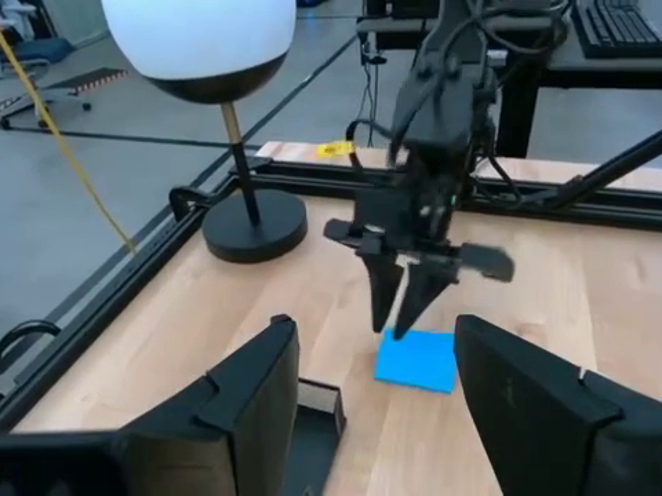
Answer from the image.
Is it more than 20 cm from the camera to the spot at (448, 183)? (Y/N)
Y
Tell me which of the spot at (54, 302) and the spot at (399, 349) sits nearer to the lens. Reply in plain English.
The nearer one is the spot at (399, 349).
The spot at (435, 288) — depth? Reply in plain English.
40.8 cm or so.
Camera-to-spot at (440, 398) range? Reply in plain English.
About 42.0 cm from the camera.
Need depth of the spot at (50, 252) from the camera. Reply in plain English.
222.4 cm from the camera.
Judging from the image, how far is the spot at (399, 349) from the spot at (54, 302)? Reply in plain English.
Straight line: 194.2 cm.
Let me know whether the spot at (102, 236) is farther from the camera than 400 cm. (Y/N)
N
